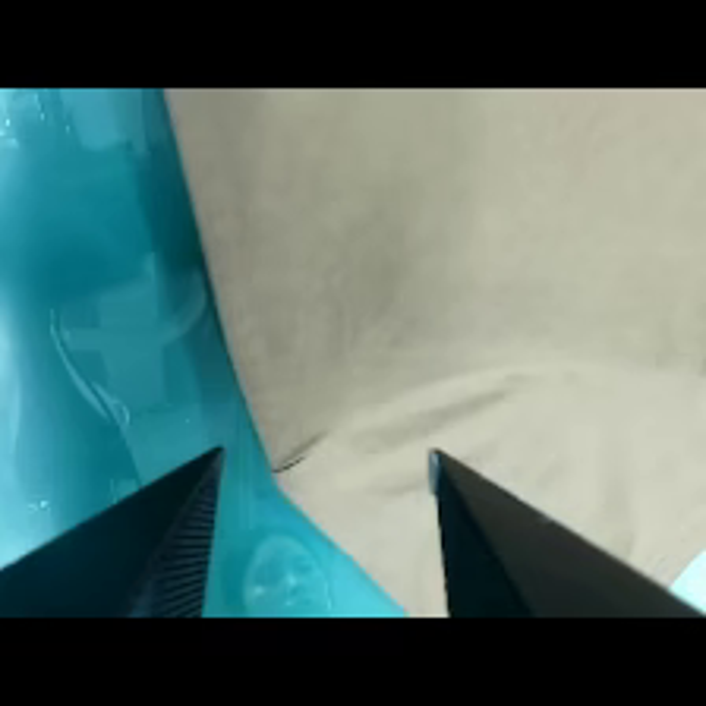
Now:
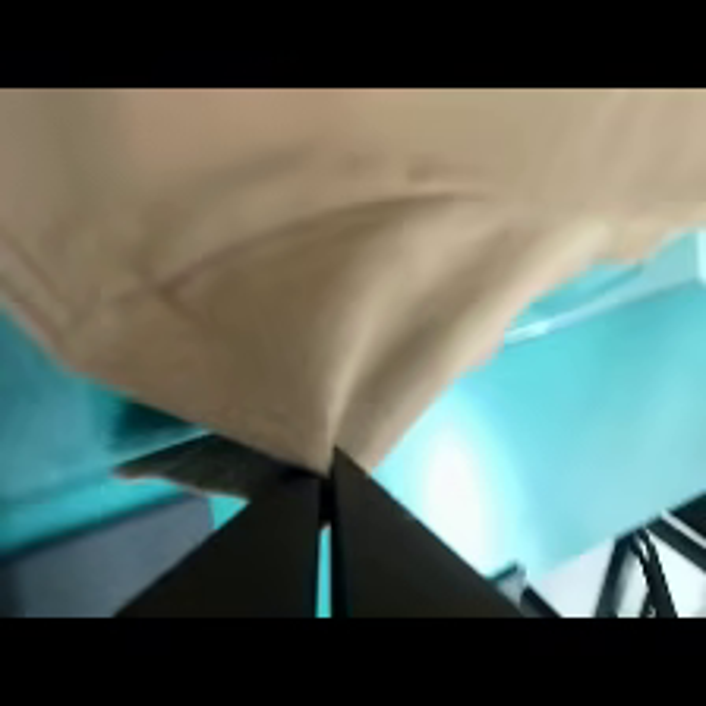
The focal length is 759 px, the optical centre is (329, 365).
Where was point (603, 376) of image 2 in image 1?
out of view
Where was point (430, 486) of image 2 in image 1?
out of view
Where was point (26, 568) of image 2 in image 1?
out of view
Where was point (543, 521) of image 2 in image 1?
out of view
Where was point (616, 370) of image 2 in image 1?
out of view
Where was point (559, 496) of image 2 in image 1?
out of view
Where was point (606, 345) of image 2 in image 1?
out of view
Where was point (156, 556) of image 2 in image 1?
out of view
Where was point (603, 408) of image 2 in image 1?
out of view
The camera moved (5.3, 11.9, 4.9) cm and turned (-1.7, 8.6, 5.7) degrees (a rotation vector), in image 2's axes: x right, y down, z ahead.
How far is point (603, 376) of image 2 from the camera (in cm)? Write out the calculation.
In image 1: out of view, so can't triangulate
Estimated depth ≈ 43.2 cm
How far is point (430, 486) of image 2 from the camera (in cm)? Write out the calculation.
In image 1: out of view, so can't triangulate
Estimated depth ≈ 38.8 cm
